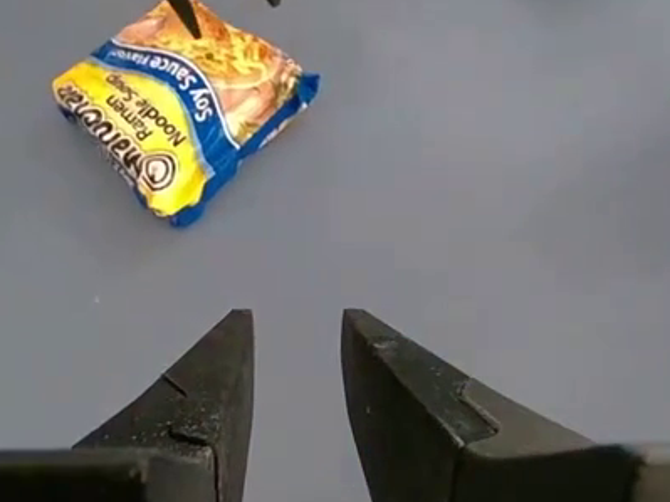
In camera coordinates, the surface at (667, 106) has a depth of 29.0 centimetres.
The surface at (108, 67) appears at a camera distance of 28.3 centimetres.
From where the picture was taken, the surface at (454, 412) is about 6.9 centimetres away.
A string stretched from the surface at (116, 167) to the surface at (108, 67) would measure 5.9 centimetres.
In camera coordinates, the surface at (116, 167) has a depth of 26.9 centimetres.
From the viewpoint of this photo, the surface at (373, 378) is 8.7 centimetres away.
